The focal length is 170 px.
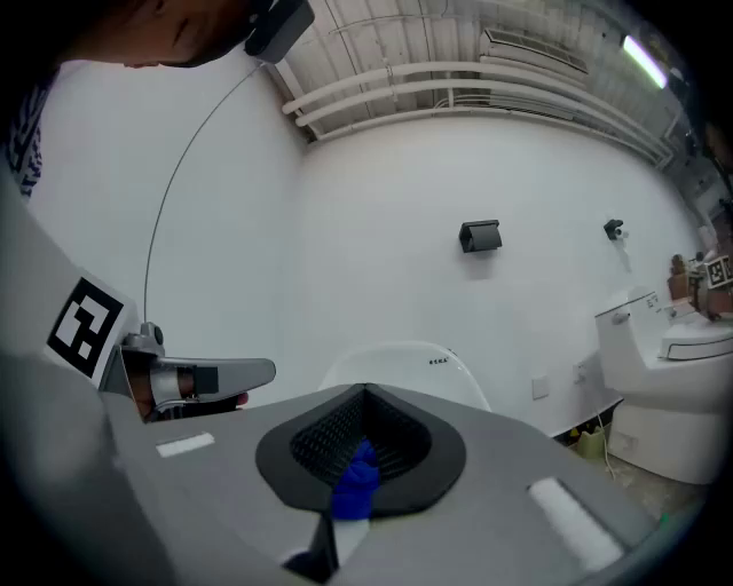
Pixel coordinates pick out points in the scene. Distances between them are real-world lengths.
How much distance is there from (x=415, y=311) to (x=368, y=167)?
99.3 centimetres

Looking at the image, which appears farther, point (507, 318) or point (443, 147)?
point (443, 147)

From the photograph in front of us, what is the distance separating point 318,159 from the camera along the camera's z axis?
117.8 centimetres

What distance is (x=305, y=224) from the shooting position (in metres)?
1.02

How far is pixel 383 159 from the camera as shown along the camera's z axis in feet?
3.27

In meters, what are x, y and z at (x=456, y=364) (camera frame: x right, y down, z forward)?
(0.211, 0.165, 0.367)

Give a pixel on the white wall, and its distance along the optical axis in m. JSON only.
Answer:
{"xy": [377, 228], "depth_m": 0.871}

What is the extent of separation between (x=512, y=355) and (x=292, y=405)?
0.83 metres

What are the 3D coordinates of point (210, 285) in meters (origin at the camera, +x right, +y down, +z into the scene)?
(-0.654, -0.039, 0.577)

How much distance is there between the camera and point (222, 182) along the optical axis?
0.62 metres

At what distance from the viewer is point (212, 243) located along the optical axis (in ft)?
1.95

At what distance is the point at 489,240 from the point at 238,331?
3.860ft

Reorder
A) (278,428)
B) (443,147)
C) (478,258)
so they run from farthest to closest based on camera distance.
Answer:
(443,147), (478,258), (278,428)

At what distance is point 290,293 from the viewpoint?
917 millimetres

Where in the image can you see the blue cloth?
(355,484)

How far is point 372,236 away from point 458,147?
91.4 cm

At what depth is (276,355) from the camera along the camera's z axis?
0.84 metres

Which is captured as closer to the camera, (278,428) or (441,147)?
(278,428)

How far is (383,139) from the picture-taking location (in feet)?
3.49
